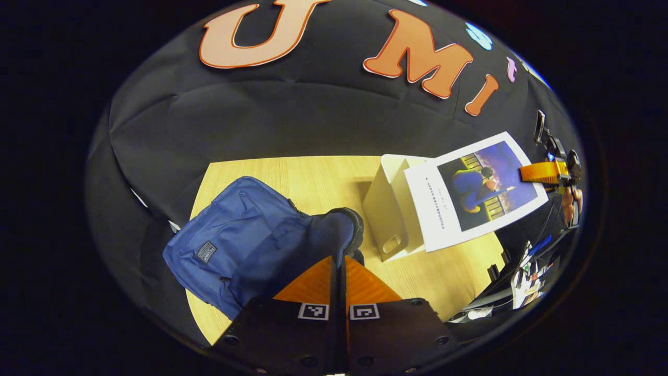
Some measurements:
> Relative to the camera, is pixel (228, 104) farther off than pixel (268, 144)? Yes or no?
No.
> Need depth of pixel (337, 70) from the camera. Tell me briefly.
In this image, the depth of pixel (337, 70) is roughly 32 cm.
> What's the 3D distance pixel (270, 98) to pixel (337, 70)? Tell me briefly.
The direct distance between pixel (270, 98) and pixel (337, 70) works out to 20 cm.
